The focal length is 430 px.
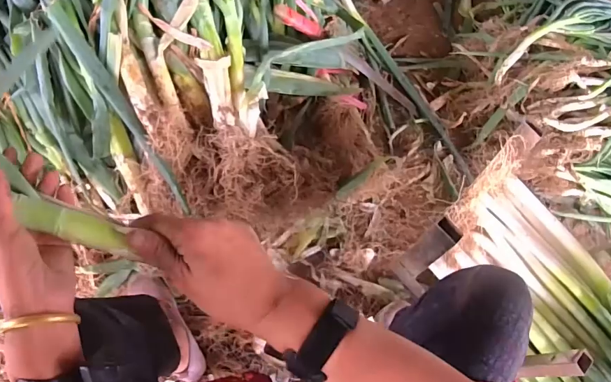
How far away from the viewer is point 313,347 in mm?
285

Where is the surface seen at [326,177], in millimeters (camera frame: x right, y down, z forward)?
(41, -27, 838)

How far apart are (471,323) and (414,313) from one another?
10.1cm

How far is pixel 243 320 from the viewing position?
0.963 ft

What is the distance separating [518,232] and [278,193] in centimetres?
42.8

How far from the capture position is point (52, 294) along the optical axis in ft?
0.86

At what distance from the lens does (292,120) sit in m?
0.79

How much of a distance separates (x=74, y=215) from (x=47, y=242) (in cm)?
4.3

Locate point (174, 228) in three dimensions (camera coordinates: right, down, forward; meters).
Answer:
(-0.096, 0.027, 0.304)

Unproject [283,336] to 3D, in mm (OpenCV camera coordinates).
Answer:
(-13, 101, 289)

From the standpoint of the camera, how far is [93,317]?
0.41m

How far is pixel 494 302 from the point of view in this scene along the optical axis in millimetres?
444

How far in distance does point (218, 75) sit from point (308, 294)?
483mm

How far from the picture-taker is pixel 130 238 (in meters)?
0.30

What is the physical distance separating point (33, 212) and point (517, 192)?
0.76 meters

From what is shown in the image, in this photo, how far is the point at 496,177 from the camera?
0.65 m

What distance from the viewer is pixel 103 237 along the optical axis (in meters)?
0.30
